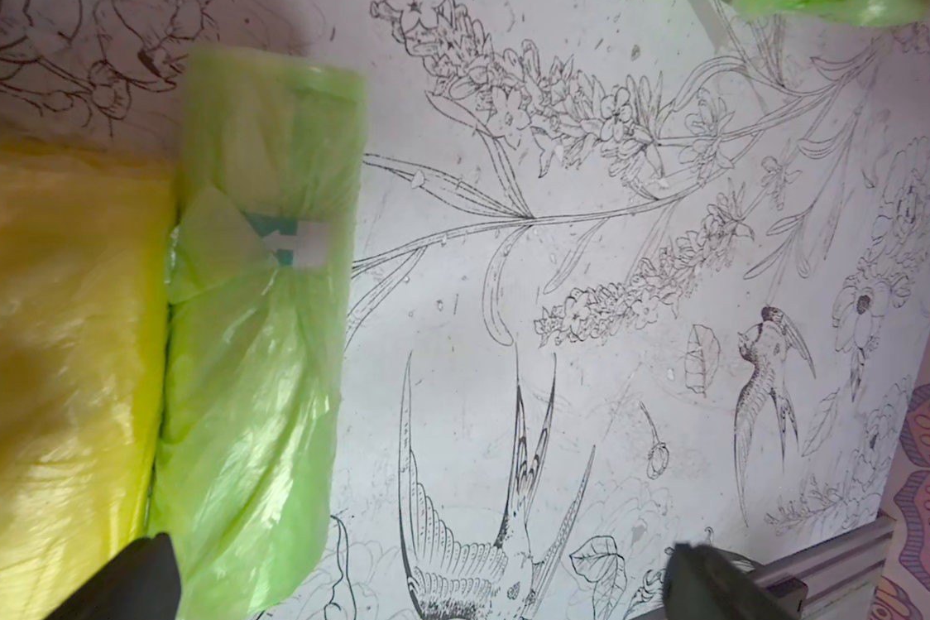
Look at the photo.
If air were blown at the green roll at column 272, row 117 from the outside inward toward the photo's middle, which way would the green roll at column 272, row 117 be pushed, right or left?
right

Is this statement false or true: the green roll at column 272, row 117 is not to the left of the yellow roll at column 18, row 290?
true

